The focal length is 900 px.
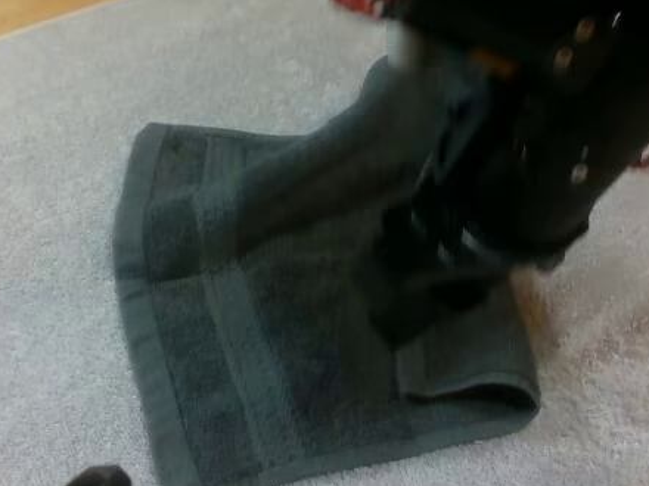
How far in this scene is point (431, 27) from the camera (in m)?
0.29

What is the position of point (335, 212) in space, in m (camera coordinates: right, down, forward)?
(0.007, -0.018, 0.538)

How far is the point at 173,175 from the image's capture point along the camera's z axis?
1.801 feet

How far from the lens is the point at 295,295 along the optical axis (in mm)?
495

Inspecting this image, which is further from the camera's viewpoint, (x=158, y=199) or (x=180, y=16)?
(x=180, y=16)

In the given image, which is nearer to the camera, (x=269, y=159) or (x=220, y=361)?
(x=220, y=361)

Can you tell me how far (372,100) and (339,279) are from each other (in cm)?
11.2

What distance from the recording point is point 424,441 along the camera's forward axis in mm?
437

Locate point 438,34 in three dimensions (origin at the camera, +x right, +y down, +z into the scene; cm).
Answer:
(3.7, -6.7, 29.2)

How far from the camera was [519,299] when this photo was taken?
50.6 cm

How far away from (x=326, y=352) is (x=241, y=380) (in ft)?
0.16

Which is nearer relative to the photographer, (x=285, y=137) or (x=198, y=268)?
(x=198, y=268)

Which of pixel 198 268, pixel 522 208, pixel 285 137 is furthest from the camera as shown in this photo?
pixel 285 137

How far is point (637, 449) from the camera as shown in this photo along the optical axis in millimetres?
446

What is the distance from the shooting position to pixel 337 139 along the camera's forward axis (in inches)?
21.23

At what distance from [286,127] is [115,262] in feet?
0.50

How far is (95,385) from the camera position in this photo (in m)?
0.45

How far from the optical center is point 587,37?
0.918ft

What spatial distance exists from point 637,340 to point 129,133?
0.33 metres

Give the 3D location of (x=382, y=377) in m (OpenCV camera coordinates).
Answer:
(0.030, 0.070, 0.460)

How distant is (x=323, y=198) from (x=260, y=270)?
64 mm

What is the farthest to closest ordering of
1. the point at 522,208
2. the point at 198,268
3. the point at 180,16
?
1. the point at 180,16
2. the point at 198,268
3. the point at 522,208

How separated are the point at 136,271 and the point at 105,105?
146 millimetres
